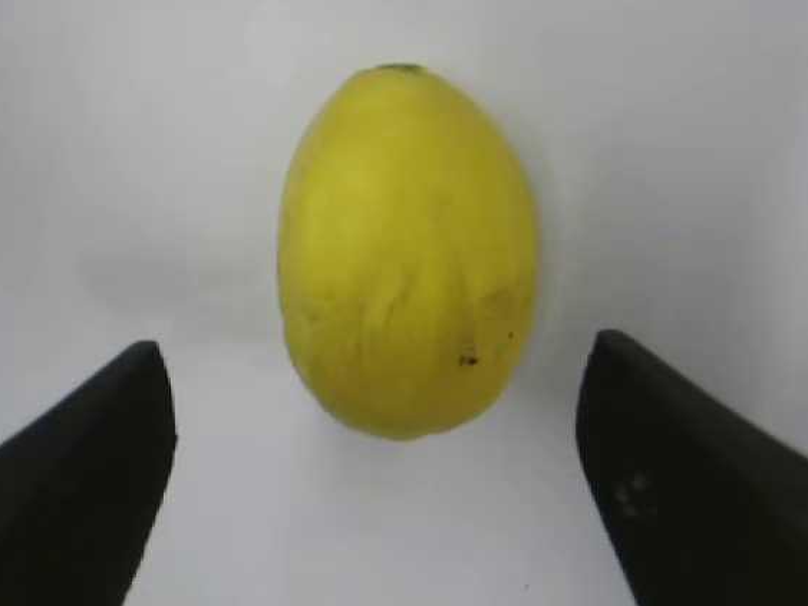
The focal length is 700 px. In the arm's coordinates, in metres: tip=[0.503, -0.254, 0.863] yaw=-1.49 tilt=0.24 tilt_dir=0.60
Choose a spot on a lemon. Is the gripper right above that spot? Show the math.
Lemon: pixel (406, 253)
Where the gripper would land: (380, 385)
Gap right in the image ≈ 0.004 m
Gap up in the image ≈ 0.025 m
Image right, in the arm's axes = (cos(yaw), sin(yaw)) = (cos(-1.49), sin(-1.49)) = (0.081, -0.997)
Image up, in the arm's axes = (-sin(yaw), cos(yaw)) = (0.997, 0.081)
Move = gap right × image right + gap up × image up = 0.004 × (0.081, -0.997) + 0.025 × (0.997, 0.081) = (0.025, -0.002) m
Goal = tip + move = (0.503, -0.254) + (0.025, -0.002) = (0.528, -0.256) m
Distance to move = √(0.025² + (-0.002)²) = 0.025 m
Lined up (within 0.02 m)? 0.025 ≥ 0.02, so no
